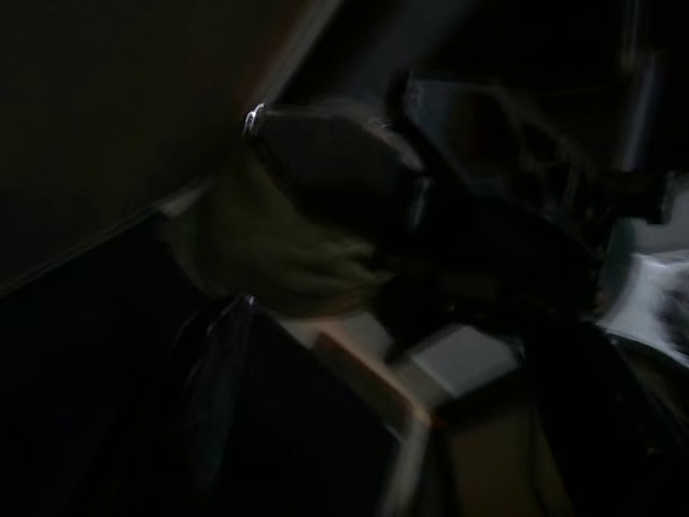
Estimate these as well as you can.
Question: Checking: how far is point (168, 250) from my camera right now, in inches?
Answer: ~35 inches

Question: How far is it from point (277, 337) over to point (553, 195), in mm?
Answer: ~918 millimeters

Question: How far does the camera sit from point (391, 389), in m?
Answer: ~1.09 meters

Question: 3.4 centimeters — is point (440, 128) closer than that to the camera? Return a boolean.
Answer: false

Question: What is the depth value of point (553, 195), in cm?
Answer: ~9 centimeters

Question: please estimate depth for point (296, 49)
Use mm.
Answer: ~849 millimeters

